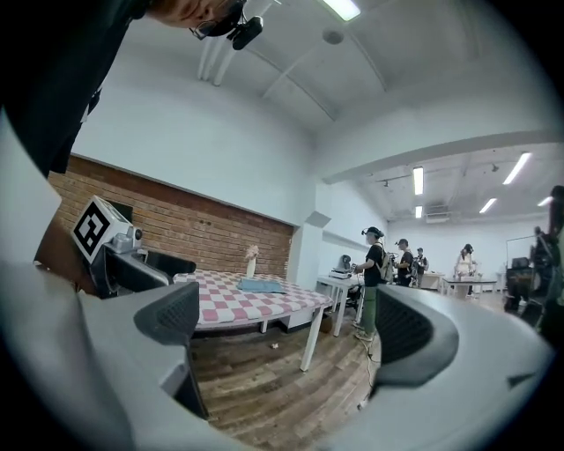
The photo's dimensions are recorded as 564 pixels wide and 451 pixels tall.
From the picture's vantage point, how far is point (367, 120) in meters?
1.30

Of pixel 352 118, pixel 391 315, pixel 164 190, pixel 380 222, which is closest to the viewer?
pixel 391 315

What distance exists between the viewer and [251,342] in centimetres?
113.7

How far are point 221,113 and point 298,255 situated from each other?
1922 millimetres

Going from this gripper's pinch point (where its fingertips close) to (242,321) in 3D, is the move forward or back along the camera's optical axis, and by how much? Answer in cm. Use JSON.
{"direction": "forward", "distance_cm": 41.3}

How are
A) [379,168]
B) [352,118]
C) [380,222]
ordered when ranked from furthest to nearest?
[380,222]
[352,118]
[379,168]

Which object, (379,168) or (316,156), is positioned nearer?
(379,168)

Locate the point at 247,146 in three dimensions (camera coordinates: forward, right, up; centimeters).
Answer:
(133.9, -39.1, 84.4)

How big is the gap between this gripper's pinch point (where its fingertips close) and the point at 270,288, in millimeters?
967

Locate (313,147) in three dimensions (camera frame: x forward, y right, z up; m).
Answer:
(2.043, 0.521, 1.264)

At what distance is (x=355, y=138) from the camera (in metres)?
1.43

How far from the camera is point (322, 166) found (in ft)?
5.83

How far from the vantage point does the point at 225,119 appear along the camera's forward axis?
1179mm

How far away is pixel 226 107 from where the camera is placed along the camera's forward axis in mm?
1180

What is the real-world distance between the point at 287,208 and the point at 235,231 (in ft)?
2.23

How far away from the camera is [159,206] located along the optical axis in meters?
0.92

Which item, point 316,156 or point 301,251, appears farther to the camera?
point 316,156

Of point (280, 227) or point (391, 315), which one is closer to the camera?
point (391, 315)

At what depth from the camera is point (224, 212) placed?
1.29 meters

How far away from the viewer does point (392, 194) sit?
315.2 cm

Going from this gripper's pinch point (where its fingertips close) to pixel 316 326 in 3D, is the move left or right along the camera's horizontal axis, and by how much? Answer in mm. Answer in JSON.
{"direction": "right", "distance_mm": 284}

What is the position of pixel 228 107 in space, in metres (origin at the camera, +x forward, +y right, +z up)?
(1.200, -0.626, 1.348)

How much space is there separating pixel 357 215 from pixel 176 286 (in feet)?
11.35

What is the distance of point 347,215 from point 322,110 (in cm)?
200.3

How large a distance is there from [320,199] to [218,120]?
1522 millimetres

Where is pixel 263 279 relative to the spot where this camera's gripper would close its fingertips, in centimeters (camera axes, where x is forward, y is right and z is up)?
(116.0, -17.8, -52.2)

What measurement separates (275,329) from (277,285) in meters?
0.99
